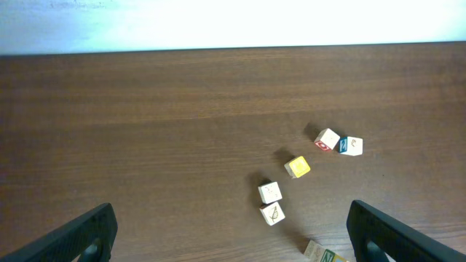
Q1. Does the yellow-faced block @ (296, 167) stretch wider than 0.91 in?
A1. Yep.

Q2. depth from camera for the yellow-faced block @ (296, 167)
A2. The camera's distance to the yellow-faced block @ (296, 167) comes out to 17.0 in.

